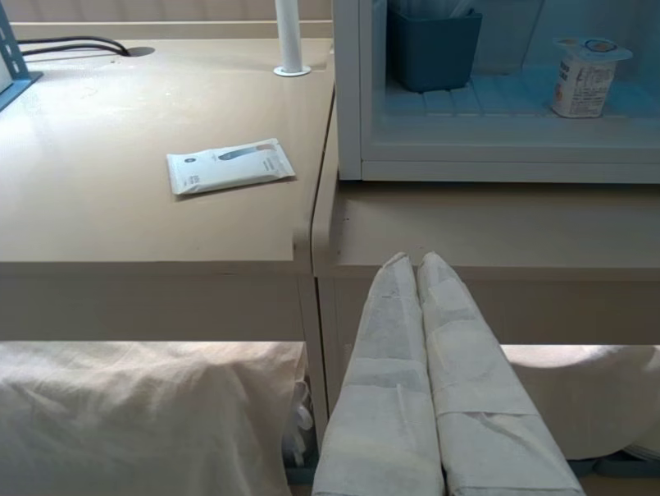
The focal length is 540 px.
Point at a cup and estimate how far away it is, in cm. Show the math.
Location: (586, 75)
Opposite edges: (589, 117), (594, 39)
Apparent size = sqrt((594 - 589)**2 + (117 - 39)**2) = 78 px
True size ~ 7.3 cm
Depth = focal length * true size / apparent size = 540 * 7.3 / 78 = 50.5 cm
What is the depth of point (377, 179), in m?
0.519
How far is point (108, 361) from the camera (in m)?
0.777
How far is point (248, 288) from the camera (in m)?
0.470
